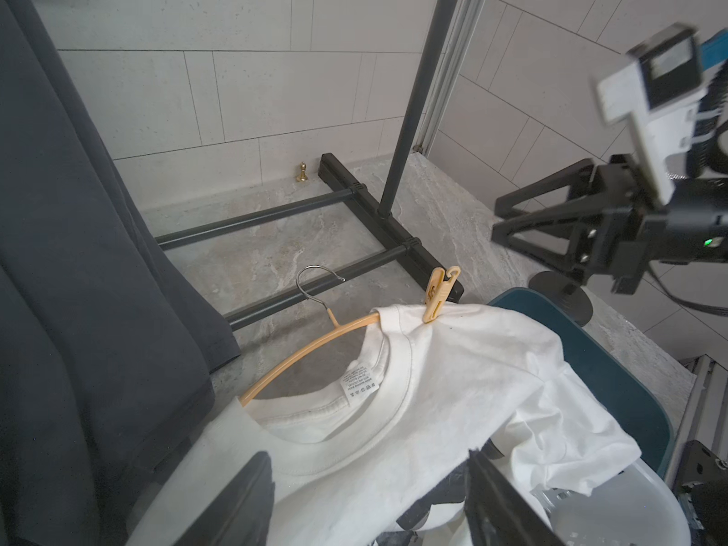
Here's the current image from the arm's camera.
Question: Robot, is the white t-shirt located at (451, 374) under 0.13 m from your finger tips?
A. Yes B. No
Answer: B.

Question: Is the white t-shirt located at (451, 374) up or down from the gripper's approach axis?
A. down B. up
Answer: A.

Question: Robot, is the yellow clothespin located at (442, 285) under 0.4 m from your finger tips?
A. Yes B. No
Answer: A.

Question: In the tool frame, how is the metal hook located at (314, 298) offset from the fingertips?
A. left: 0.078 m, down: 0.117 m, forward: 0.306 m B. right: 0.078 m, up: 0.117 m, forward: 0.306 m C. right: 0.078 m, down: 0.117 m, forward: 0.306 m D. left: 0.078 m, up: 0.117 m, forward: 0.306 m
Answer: A.

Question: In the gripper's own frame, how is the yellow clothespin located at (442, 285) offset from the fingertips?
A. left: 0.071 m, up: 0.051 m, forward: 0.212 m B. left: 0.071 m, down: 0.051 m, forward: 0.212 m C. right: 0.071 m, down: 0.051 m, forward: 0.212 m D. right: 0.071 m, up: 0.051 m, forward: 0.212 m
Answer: C.

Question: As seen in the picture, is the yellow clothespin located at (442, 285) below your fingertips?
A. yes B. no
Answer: B.

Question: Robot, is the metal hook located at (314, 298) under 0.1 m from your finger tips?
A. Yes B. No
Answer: B.

